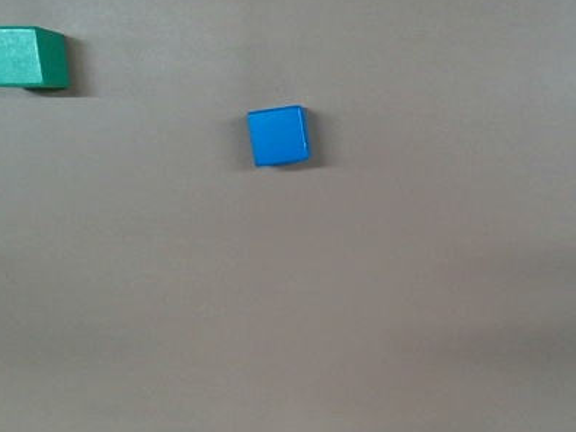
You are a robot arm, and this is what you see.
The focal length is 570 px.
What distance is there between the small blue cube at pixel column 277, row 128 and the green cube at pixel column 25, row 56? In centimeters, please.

about 22.9 centimetres

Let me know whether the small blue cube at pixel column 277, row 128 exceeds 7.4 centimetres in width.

no

